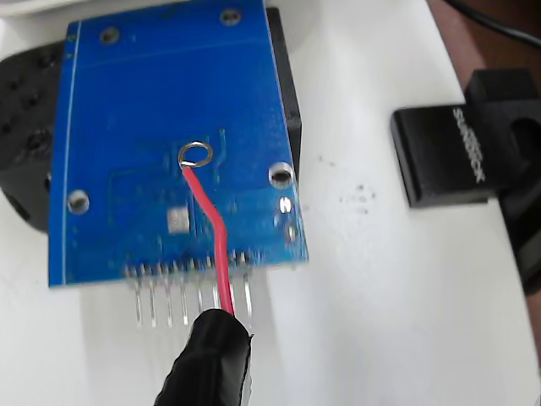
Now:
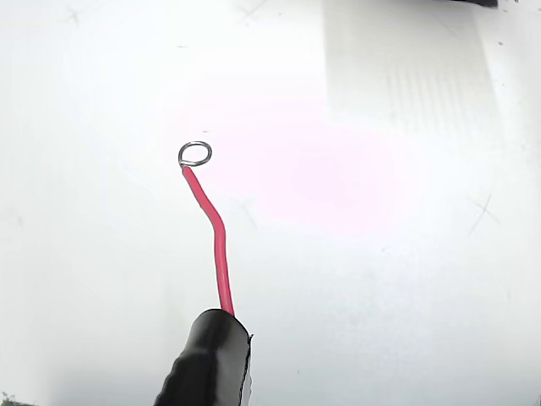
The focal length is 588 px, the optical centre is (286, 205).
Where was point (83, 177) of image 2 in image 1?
out of view
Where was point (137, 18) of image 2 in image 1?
out of view
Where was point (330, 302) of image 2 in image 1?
out of view
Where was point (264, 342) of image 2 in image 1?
out of view
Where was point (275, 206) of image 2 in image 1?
out of view
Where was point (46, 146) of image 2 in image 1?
out of view
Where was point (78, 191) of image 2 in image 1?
out of view
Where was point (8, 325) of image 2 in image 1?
out of view
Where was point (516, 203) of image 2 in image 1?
out of view
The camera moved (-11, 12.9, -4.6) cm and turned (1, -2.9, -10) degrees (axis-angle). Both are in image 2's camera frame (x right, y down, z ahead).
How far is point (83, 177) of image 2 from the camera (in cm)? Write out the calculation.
Same point in image 1: out of view, so can't triangulate
Depth by eye ~ 26.8 cm
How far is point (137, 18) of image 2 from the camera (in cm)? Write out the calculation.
Same point in image 1: out of view, so can't triangulate
Depth by eye ~ 31.3 cm
